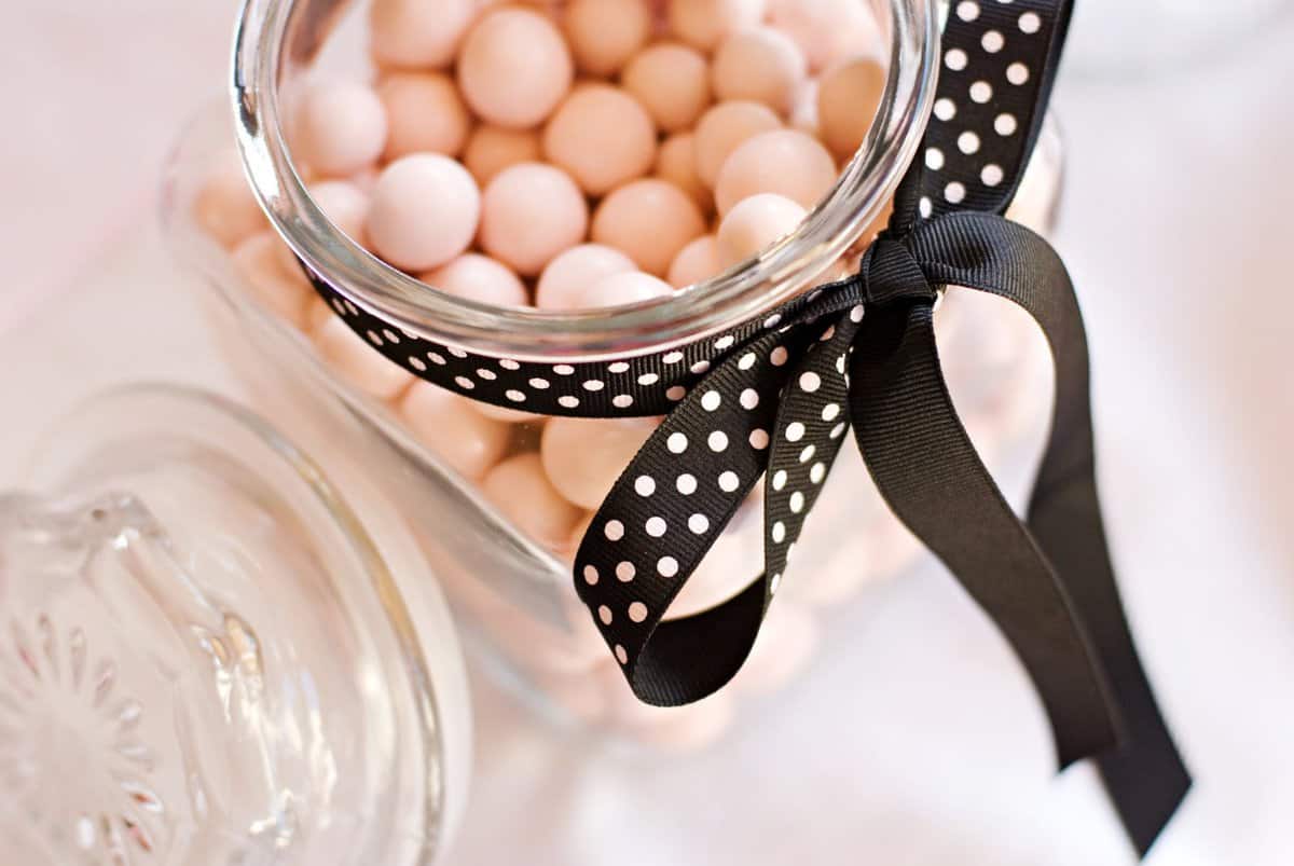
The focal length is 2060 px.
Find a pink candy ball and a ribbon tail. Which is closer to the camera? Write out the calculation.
Pink candy ball: pixel (776, 169), depth: about 29.9 cm
Ribbon tail: pixel (1073, 498), depth: about 35.8 cm
Comparison: 29.9 < 35.8
Answer: pink candy ball
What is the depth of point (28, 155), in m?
0.44
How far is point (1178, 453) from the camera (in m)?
0.39
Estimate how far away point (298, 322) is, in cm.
32.6
